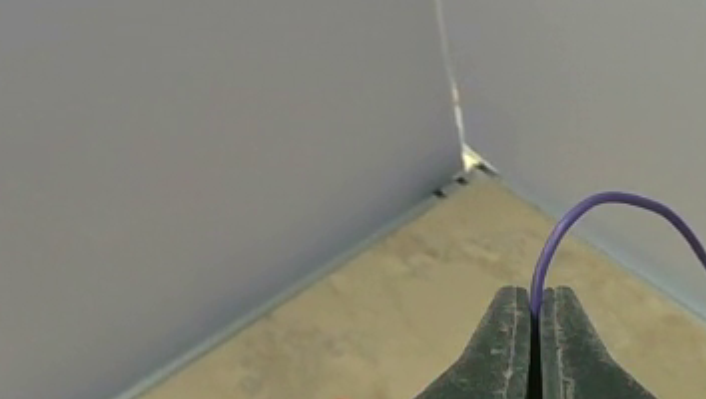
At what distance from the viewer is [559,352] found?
10.5 centimetres

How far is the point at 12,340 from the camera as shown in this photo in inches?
30.16

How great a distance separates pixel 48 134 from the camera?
703 mm

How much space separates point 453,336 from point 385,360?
2.45 inches

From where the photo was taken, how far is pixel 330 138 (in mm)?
853

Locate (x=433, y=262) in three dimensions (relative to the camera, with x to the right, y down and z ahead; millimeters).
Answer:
(80, 61, 840)

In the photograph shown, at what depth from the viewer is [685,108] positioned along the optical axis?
61.3 cm

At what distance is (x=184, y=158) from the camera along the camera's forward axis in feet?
2.545

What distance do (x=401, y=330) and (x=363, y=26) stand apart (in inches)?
10.97

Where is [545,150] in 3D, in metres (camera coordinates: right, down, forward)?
(0.183, -0.047, 0.810)

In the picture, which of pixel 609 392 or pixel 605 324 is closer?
pixel 609 392

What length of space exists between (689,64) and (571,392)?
0.551m

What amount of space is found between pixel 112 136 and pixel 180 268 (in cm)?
14.8

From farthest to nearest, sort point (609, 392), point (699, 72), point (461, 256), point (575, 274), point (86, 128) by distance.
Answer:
point (461, 256) → point (575, 274) → point (86, 128) → point (699, 72) → point (609, 392)

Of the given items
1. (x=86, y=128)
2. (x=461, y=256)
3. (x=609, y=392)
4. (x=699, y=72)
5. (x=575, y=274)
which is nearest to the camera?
(x=609, y=392)

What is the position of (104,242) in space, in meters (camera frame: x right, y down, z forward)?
(-0.197, 0.036, 0.771)

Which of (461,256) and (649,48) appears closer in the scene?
(649,48)

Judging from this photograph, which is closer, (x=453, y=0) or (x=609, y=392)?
(x=609, y=392)

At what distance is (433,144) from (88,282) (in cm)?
36.2

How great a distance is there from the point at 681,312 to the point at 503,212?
0.217 m

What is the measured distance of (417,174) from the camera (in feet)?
3.094

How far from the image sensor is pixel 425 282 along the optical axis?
0.825m

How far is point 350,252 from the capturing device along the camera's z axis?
87.9 centimetres
